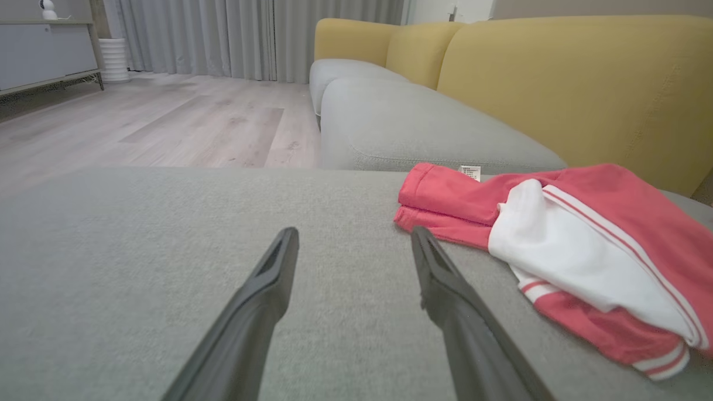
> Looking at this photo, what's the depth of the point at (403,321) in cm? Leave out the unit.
18
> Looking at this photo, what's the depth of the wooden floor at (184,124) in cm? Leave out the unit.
167
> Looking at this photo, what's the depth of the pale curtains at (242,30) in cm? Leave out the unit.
314
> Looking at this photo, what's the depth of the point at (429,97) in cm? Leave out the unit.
109
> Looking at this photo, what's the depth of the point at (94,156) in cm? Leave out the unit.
121
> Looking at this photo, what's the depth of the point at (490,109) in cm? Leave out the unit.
110
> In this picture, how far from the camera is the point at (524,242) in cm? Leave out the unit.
23
